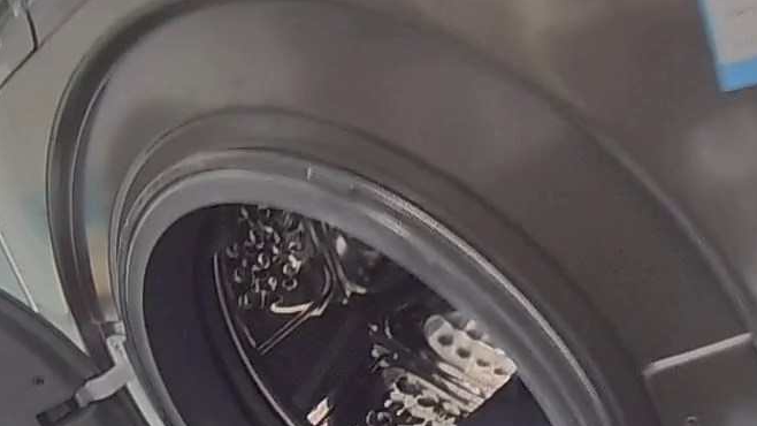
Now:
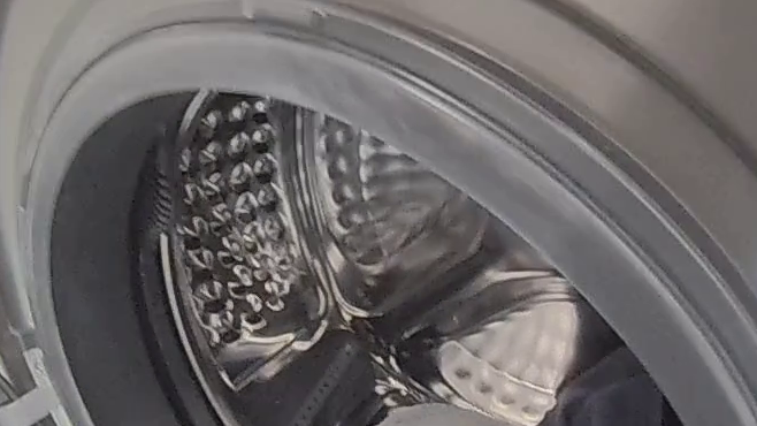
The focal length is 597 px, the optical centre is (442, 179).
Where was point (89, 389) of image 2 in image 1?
[167, 376]
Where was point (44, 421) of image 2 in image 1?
[121, 391]
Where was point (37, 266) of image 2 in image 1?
[132, 294]
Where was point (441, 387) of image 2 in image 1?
[428, 350]
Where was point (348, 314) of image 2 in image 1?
[350, 290]
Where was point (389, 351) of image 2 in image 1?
[385, 320]
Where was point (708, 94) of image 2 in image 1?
[541, 255]
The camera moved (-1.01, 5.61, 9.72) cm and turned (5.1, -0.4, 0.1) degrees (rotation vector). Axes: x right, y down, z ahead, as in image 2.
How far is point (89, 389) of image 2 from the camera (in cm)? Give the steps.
Same point in image 1: (167, 376)
Lens distortion: too large to triangulate
Depth by eye ≈ 25.6 cm
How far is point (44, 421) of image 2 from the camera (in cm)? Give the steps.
Same point in image 1: (121, 391)
Lens distortion: too large to triangulate
Depth by eye ≈ 28.1 cm
